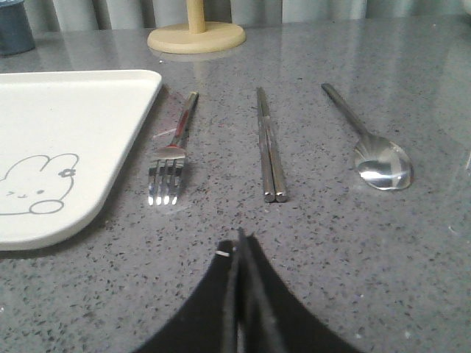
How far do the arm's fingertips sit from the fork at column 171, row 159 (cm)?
14.2
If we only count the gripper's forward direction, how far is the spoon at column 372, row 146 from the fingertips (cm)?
14.8
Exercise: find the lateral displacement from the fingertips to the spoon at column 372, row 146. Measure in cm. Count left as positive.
-9.3
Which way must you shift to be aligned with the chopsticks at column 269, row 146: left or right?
right
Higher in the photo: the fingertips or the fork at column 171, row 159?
the fork at column 171, row 159
